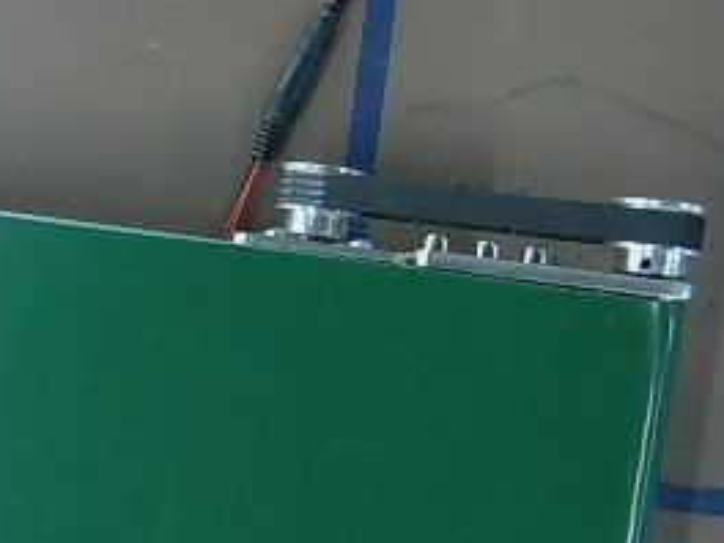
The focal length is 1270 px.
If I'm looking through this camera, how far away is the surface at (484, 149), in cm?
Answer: 44.0 cm from the camera.
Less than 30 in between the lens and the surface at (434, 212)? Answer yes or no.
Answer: Yes.
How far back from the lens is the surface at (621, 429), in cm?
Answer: 37.6 cm from the camera.
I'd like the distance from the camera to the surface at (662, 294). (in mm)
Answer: It's about 375 mm away.
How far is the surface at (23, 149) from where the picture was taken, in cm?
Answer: Roughly 42.1 cm from the viewpoint.
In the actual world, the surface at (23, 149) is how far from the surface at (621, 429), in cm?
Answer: Estimated: 21.2 cm.
